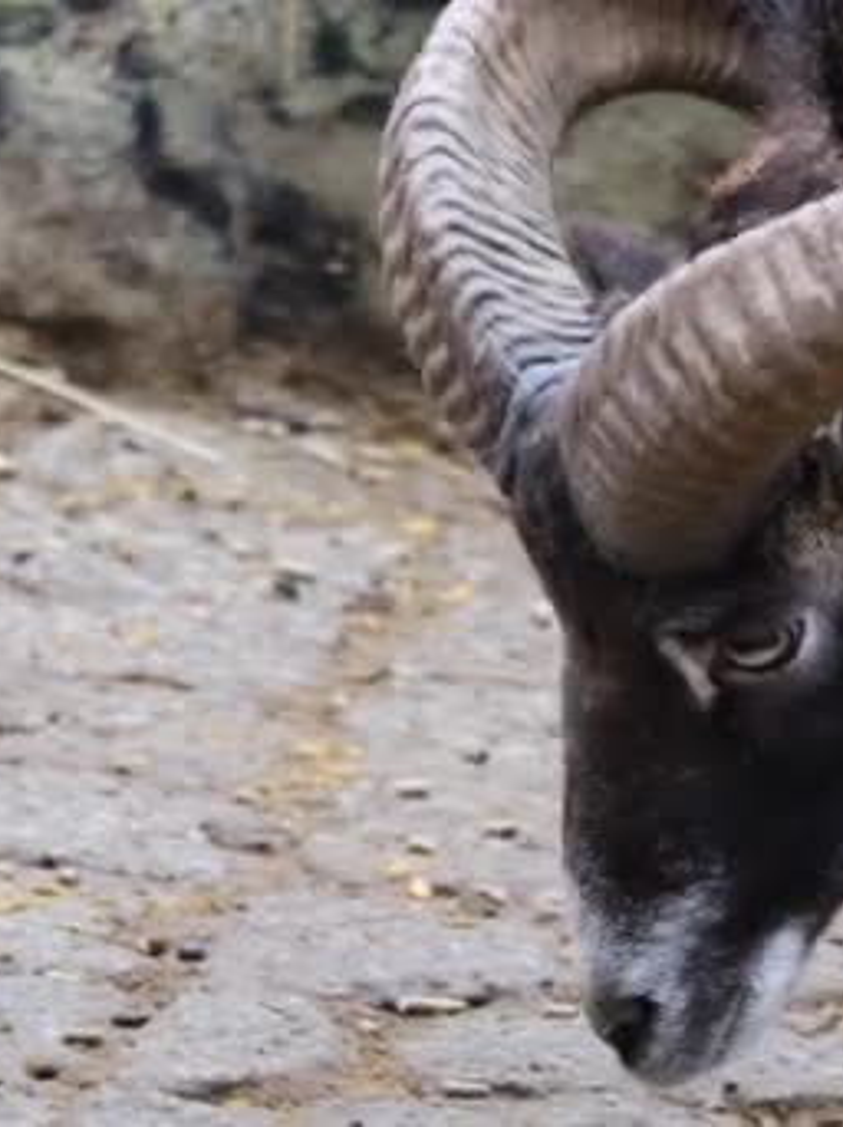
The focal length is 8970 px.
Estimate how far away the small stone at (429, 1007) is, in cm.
1252.3
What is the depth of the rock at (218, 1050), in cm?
1200.0
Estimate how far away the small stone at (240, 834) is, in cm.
1446.1
